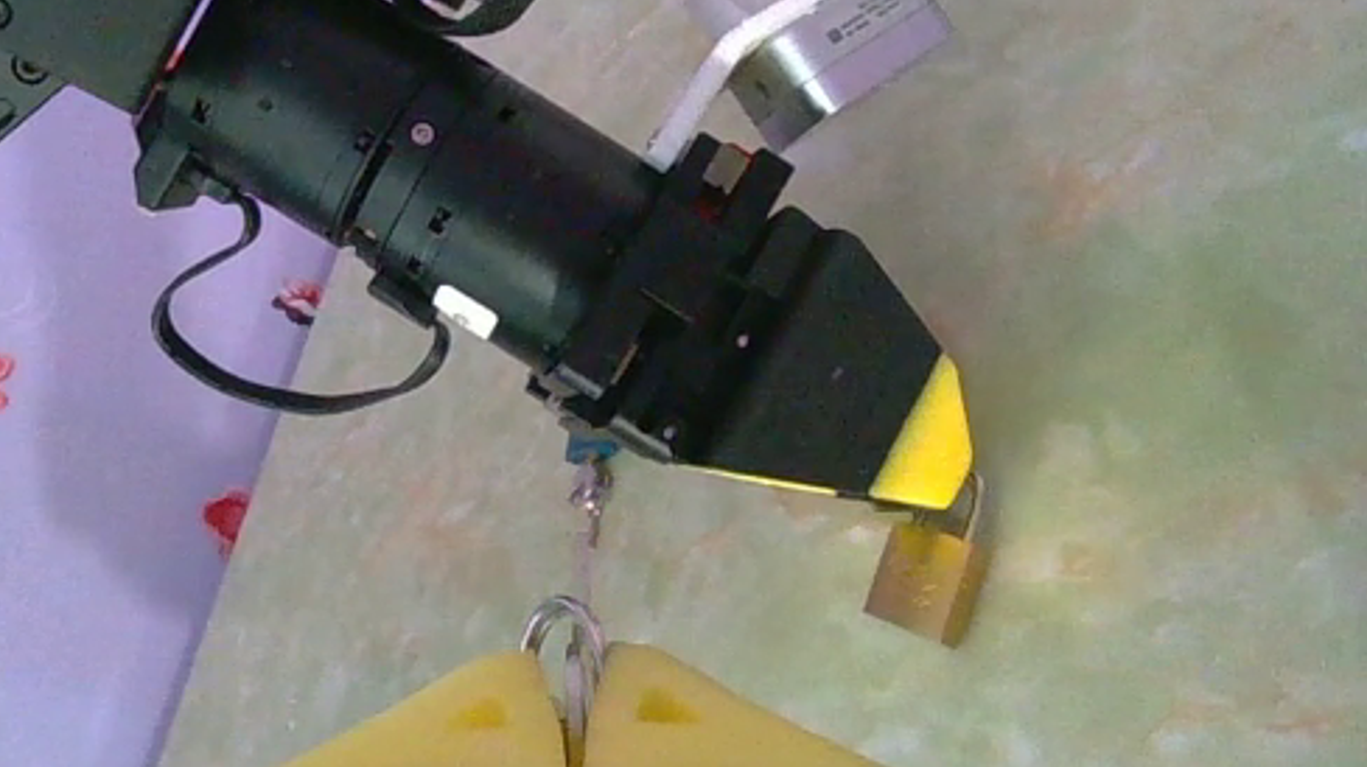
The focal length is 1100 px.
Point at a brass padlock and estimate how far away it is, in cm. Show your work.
Location: (931, 564)
Opposite edges: (891, 535), (984, 566)
Size in the image = sqrt((984 - 891)^2 + (566 - 535)^2) = 98 px
Real size ≈ 2.3 cm
Depth = focal length * real size / size in the image = 1100 * 2.3 / 98 = 25.8 cm
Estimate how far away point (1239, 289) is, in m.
0.23
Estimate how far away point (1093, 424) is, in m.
0.25
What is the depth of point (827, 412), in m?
0.23
